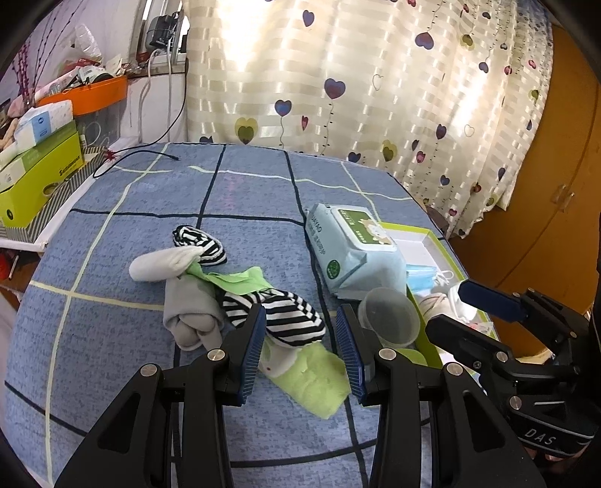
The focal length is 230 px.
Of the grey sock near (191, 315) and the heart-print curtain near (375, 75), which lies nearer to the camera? Should be the grey sock.
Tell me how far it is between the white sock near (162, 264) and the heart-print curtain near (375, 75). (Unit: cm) I'd say 66.9 cm.
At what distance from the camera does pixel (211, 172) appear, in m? 0.424 m or so.
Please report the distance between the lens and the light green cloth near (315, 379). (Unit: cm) That's 18.0 cm.
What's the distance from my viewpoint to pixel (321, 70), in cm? Around 49.9 cm.
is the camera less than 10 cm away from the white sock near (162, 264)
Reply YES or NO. NO.
